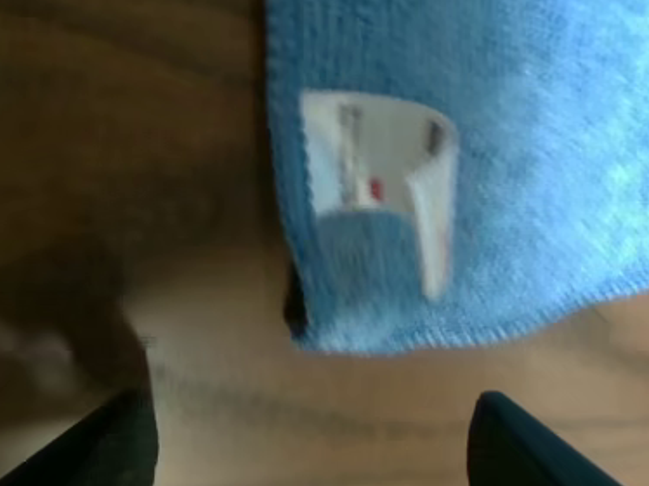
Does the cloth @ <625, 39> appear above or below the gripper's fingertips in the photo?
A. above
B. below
A
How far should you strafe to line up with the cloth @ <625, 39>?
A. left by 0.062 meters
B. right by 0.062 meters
B
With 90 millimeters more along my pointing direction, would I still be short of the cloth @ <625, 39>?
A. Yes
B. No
B
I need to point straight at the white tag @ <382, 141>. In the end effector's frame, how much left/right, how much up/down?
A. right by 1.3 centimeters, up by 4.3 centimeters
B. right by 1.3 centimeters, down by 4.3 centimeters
A
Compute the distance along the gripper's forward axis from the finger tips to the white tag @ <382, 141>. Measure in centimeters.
1.7 centimeters
